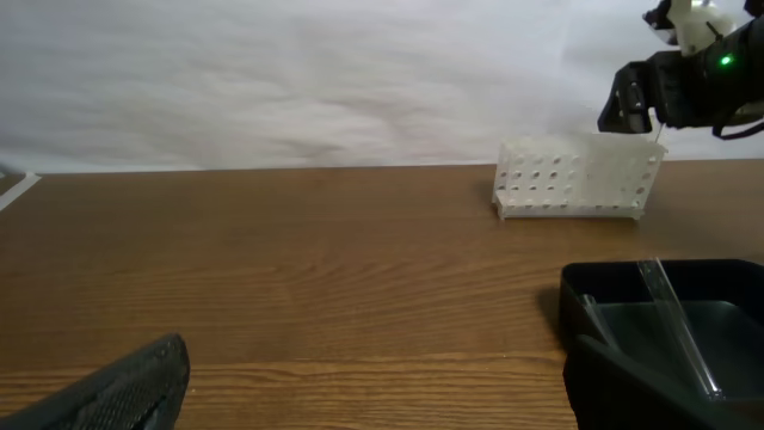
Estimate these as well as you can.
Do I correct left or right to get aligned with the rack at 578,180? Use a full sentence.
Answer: For alignment with the rack at 578,180, the direction of travel is right.
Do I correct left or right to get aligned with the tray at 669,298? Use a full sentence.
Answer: For alignment with the tray at 669,298, the direction of travel is right.
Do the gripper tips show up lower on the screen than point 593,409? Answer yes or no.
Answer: No.
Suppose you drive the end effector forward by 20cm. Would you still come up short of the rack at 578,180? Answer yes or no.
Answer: Yes
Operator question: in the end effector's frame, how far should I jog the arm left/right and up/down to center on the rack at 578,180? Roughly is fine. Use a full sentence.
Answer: To center the rack at 578,180 on the tool axis, the gripper moves 9in right and 4in down.
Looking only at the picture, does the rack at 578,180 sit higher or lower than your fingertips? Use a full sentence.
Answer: The rack at 578,180 is higher in the picture.
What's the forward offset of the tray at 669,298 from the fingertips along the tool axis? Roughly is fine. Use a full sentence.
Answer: Projected onto the approach axis, the distance from the fingertips to the tray at 669,298 comes to 8in.
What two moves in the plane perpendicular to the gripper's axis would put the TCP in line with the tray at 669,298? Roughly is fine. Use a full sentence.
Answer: To line the gripper up with the tray at 669,298 in its own frame, it should move 10in right and 6in down.
